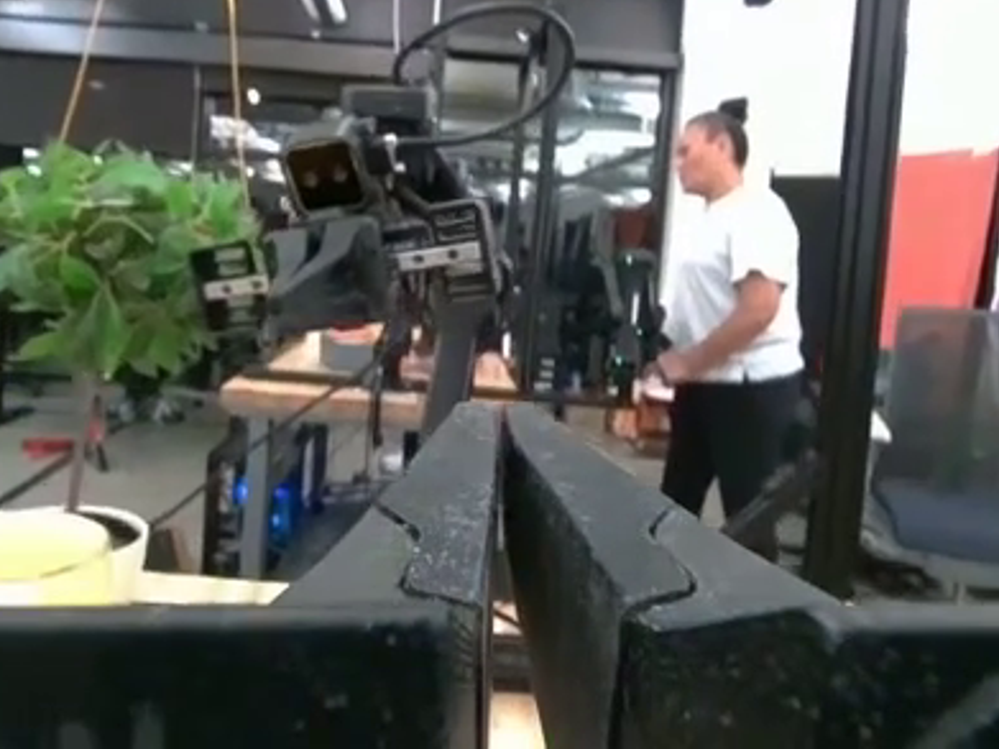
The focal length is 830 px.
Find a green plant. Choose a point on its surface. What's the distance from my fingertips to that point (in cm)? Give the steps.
Where the fingertips would meet: at (496, 441), depth ≈ 11.0 cm
Green plant: at (95, 221), depth ≈ 60.2 cm
Ahead = object depth - fingertip depth = 60.2 - 11.0 = 49.2 cm
Right of the fingertips ≈ -24.6 cm
Down from the fingertips ≈ -7.4 cm
Straight-line distance = √(ahead² + right² + down²) = √(49.2² + (-24.6)² + (-7.4)²) = 55.5 cm
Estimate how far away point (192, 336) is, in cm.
62.1
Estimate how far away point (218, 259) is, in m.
0.533
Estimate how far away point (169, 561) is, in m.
2.745
